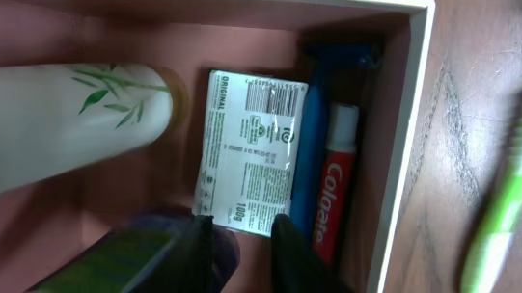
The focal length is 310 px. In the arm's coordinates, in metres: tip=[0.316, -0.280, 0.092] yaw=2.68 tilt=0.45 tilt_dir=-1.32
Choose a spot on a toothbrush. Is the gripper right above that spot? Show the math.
Toothbrush: at (487, 253)
Spot straight below the gripper: (274, 167)
Gap right in the picture: about 0.112 m
Gap up in the picture: about -0.045 m
Picture right, in the arm's axes = (cos(yaw), sin(yaw)) = (cos(2.68), sin(2.68)) = (-0.895, 0.445)
Picture up, in the arm's axes = (-sin(yaw), cos(yaw)) = (-0.445, -0.895)
Move = gap right * picture right + gap up * picture up = 0.112 * (-0.895, 0.445) + (-0.045) * (-0.445, -0.895) = (-0.080, 0.090) m
Target = tip + move = (0.316, -0.280) + (-0.080, 0.090) = (0.236, -0.190) m
Distance to move = sqrt((-0.080)^2 + 0.090^2) = 0.120 m
Lined up (within 0.02 m)? 0.120 >= 0.02, so no
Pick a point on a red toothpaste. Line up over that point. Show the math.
Red toothpaste: at (343, 113)
Spot straight below the gripper: (274, 167)
Gap right in the picture: about 0.034 m
Gap up in the picture: about 0.029 m
Picture right, in the arm's axes = (cos(yaw), sin(yaw)) = (cos(2.68), sin(2.68)) = (-0.895, 0.445)
Picture up, in the arm's axes = (-sin(yaw), cos(yaw)) = (-0.445, -0.895)
Move = gap right * picture right + gap up * picture up = 0.034 * (-0.895, 0.445) + 0.029 * (-0.445, -0.895) = (-0.043, -0.011) m
Target = tip + move = (0.316, -0.280) + (-0.043, -0.011) = (0.273, -0.291) m
Distance to move = sqrt((-0.043)^2 + (-0.011)^2) = 0.044 m
Lined up to begin with (within 0.02 m)? 0.044 >= 0.02, so no
